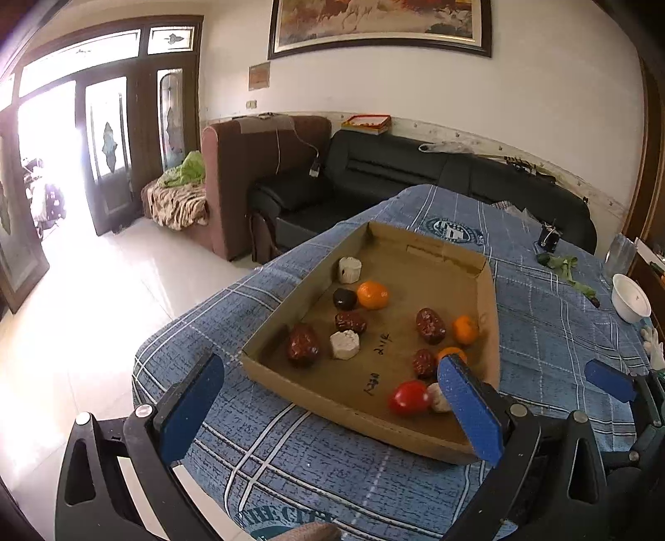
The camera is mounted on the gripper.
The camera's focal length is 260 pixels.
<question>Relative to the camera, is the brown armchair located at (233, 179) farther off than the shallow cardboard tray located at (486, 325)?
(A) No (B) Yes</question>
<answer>(B) Yes</answer>
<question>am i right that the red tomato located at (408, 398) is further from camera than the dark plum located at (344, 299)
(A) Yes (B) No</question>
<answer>(B) No</answer>
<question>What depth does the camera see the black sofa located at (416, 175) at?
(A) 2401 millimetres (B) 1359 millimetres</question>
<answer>(B) 1359 millimetres</answer>
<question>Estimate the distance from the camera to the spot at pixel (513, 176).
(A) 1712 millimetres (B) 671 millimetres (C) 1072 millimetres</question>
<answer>(C) 1072 millimetres</answer>
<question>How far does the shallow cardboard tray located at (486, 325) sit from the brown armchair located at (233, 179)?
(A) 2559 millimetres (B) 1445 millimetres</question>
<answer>(B) 1445 millimetres</answer>
